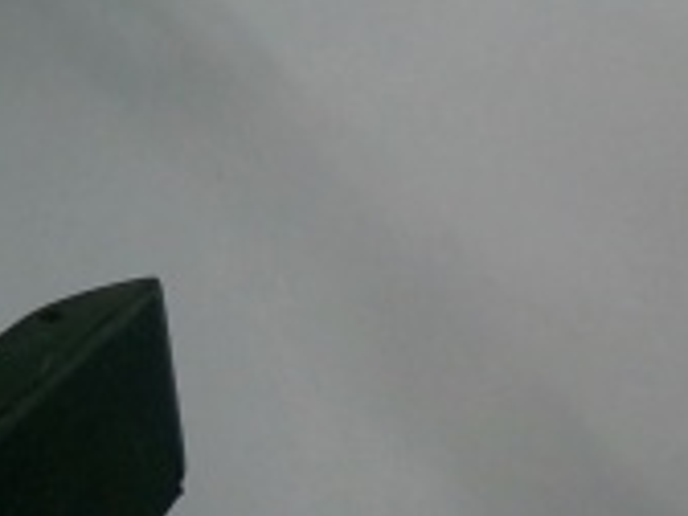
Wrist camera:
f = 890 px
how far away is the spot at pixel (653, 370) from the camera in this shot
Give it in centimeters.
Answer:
That's 17 centimeters.
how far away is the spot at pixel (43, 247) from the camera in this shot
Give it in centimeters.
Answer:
That's 22 centimeters.
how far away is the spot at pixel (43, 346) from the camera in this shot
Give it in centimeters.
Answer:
That's 8 centimeters.
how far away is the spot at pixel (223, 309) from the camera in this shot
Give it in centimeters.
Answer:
That's 20 centimeters.
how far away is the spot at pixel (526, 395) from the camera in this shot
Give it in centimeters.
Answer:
That's 17 centimeters.
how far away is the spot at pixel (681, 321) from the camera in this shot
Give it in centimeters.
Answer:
That's 17 centimeters.
